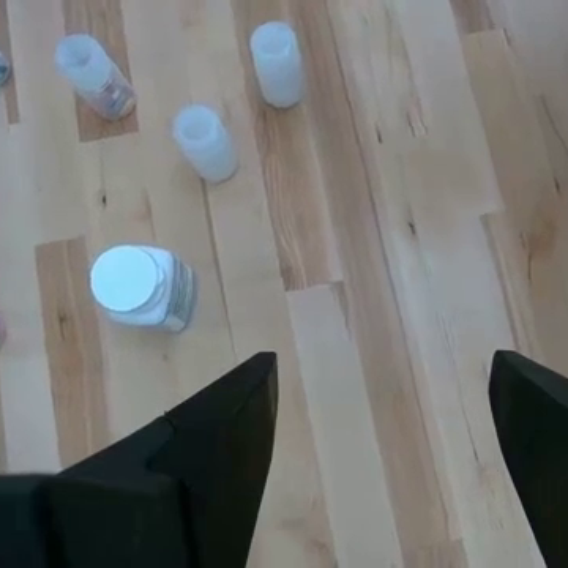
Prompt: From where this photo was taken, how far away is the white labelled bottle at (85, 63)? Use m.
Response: I'd say 0.34 meters.

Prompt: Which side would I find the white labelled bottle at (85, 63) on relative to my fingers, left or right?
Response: My answer: left.

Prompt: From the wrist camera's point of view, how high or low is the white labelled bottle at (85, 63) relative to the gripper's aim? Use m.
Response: 0.08 meters up.

